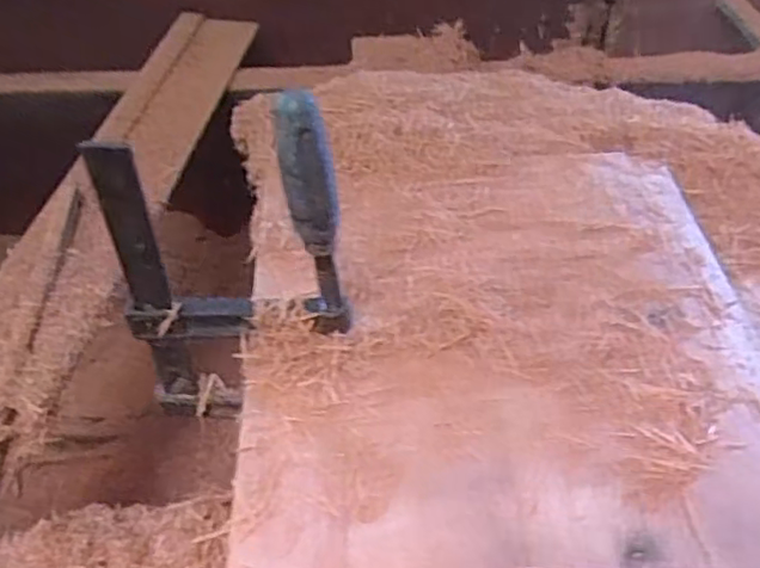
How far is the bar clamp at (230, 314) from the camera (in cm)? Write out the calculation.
Edges: (126, 144), (195, 412)
Real size ≈ 19.6 cm
Size in the image = sqrt((195 - 126)^2 + (412 - 144)^2) = 277 px
Focal length ≈ 730 px
Depth = focal length * real size / size in the image = 730 * 19.6 / 277 = 51.7 cm
